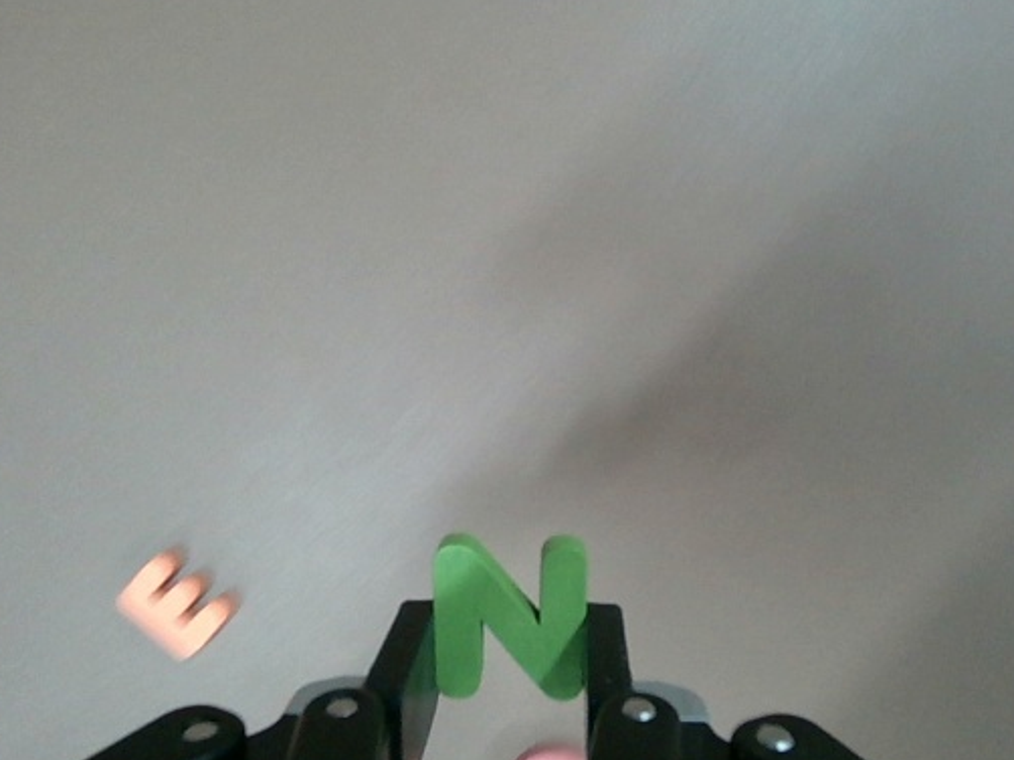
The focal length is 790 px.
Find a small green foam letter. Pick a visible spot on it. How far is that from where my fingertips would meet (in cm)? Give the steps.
Where the fingertips would meet: pixel (508, 670), depth ≈ 16.4 cm
Small green foam letter: pixel (477, 597), depth ≈ 15.2 cm
Forward = object depth - fingertip depth = 15.2 - 16.4 = -1.2 cm
Right of the fingertips ≈ -0.5 cm
Down from the fingertips ≈ -1.9 cm
Straight-line distance = √(forward² + right² + down²) = √((-1.2)² + (-0.5)² + (-1.9)²) = 2.3 cm
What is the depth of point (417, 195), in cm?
26.0
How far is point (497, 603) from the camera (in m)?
0.152
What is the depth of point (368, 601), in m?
0.263
